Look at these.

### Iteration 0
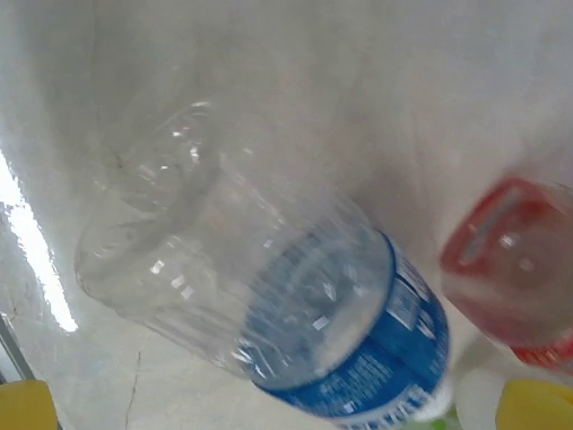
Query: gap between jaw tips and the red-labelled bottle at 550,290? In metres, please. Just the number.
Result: 0.116

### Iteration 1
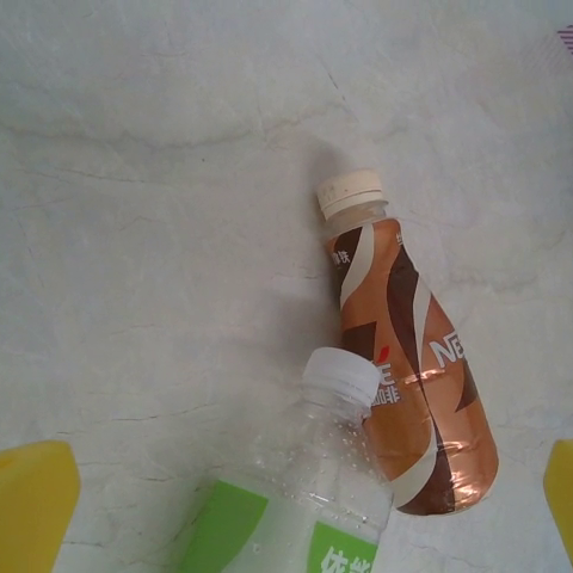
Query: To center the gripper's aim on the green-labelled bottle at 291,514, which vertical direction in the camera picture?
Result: down
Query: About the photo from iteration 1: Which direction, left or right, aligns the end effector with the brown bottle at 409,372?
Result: right
